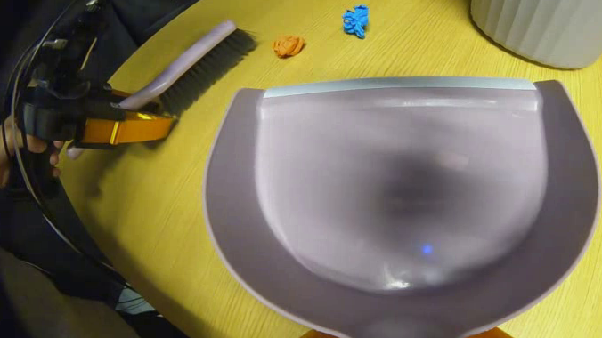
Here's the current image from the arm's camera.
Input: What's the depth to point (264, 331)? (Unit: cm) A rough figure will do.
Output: 20 centimeters.
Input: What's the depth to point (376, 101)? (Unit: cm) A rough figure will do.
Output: 16 centimeters.
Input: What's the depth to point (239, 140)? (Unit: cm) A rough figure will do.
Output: 17 centimeters.
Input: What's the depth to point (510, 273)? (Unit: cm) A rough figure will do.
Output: 10 centimeters.
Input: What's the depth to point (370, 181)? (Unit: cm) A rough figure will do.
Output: 16 centimeters.
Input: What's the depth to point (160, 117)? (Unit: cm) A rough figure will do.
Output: 31 centimeters.
